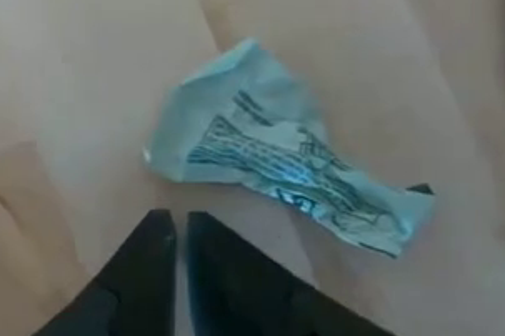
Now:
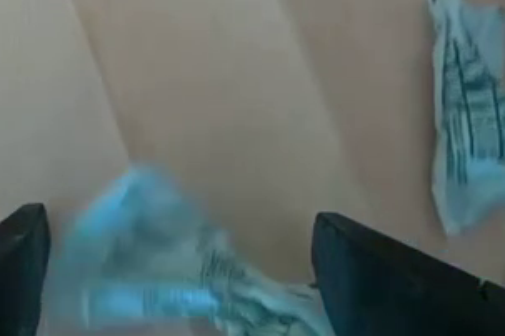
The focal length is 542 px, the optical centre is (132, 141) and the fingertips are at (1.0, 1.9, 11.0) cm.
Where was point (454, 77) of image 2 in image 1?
out of view
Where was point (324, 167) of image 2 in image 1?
[409, 61]
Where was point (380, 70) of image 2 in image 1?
out of view
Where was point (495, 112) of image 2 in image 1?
out of view
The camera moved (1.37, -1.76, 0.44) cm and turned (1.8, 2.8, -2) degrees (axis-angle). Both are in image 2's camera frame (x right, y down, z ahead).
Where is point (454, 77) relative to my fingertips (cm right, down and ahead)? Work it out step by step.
Match in image 1: out of view, so can't triangulate
Depth by eye ≈ 11.3 cm
Right of the camera = (x - centre x) · depth / focal length = (454 - 132) · 11.3 / 542 = 6.7 cm
Down from the camera = (y - centre y) · depth / focal length = (77 - 141) · 11.3 / 542 = -1.3 cm
From the fingertips = (right, down, depth) - fingertips = (6.7, -1.3, 11.3) - (1.0, 1.9, 11.0) = (5.7, -3.2, 0.3) cm
Would closing now pinch that exact spot? no
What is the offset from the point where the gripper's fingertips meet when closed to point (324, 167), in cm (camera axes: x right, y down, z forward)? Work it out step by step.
Match in image 1: (409, 61)
Lens distortion: small
Without the rotation = (409, 61) rotated by (-1.8, -2.8, 2) degrees = (378, 89)
Disparity in y = 89 - 167 = -78 px
Pixels from centre = 89 - 141 = -52 px
Depth = (focal length · move down - pixels from centre · move ahead) / disparity = (542 · (-1.76) - (-52) · 0.44) / (-78) = (-953.92 - (-22.88)) / (-78) = -931.04 / (-78) = 11.9 cm
Right of the camera = (x - centre x) · depth / focal length = (324 - 132) · 11.9 / 542 = 4.2 cm
Down from the camera = (y - centre y) · depth / focal length = (167 - 141) · 11.9 / 542 = 0.6 cm
From the fingertips = (right, down, depth) - fingertips = (4.2, 0.6, 11.9) - (1.0, 1.9, 11.0) = (3.2, -1.3, 0.9) cm
Would closing now pinch that exact spot? maybe
